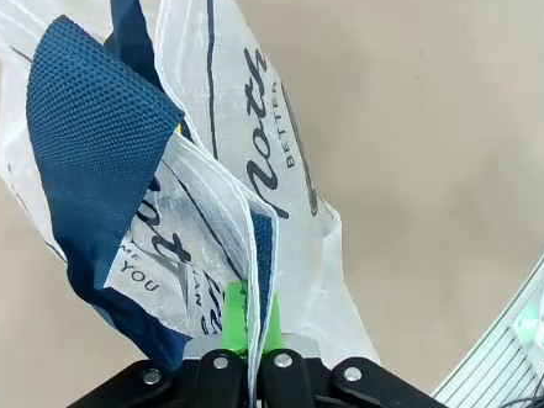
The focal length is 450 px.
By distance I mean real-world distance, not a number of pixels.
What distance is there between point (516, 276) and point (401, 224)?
181mm

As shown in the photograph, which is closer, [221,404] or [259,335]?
[221,404]

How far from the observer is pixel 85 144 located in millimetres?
107

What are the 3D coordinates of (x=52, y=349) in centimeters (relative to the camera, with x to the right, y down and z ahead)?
(-18.6, 12.4, 33.4)

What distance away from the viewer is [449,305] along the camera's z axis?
0.44 m

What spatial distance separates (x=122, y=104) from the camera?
0.325 ft

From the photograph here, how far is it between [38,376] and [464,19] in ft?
1.84

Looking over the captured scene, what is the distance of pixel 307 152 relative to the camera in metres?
0.39

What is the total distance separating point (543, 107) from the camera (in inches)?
18.84

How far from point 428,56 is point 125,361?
1.362ft

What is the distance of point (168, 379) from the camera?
0.344 ft

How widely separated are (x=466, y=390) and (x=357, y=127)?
19.33 inches

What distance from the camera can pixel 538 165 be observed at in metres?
0.48

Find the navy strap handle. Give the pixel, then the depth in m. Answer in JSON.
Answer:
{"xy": [95, 164], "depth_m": 0.112}

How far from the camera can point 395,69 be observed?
1.369 ft

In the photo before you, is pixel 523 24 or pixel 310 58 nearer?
pixel 310 58

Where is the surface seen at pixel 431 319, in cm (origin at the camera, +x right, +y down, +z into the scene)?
(16.6, 12.0, 43.5)
